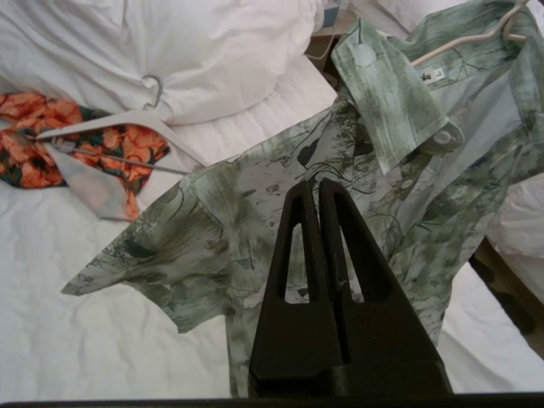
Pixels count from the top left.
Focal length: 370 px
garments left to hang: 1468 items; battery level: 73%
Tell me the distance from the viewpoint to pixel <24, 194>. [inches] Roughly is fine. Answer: 33 inches
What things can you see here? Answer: Green patterned shirt, orange floral garment, hangers, white bedding, black gripper
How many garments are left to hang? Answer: 1468 items
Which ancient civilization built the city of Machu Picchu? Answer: The Inca built Machu Picchu in the 15th century.
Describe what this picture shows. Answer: A black gripper is held over a green patterned shirt on a white bed, with an orange floral garment and a white hanger nearby.
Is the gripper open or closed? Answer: The gripper's fingers look closed, with their tips together.
